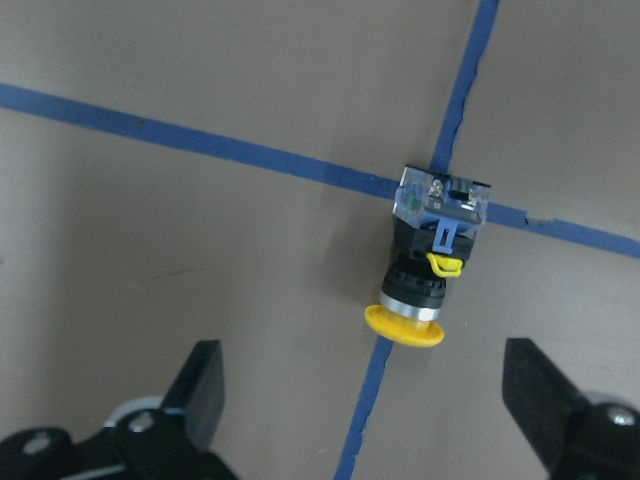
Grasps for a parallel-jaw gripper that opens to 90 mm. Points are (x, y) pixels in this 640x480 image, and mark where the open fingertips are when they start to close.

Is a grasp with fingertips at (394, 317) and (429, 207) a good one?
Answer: No

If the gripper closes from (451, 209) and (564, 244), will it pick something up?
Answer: No

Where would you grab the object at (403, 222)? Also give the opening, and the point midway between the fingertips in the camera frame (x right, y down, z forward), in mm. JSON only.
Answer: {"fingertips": [[357, 244], [477, 256]], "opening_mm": 61, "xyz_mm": [43, 6, 224]}

